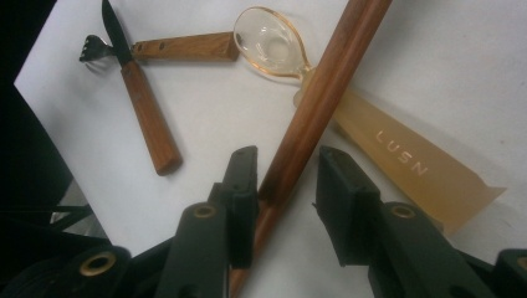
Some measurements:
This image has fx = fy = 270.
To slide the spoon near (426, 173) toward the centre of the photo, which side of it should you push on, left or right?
right
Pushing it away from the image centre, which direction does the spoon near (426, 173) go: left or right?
right
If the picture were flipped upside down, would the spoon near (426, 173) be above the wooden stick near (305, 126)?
yes
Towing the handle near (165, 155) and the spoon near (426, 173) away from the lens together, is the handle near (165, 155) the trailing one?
no
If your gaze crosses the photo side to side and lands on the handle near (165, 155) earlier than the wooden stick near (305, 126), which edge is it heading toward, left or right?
right
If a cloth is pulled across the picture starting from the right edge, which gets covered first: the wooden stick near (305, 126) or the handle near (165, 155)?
the wooden stick
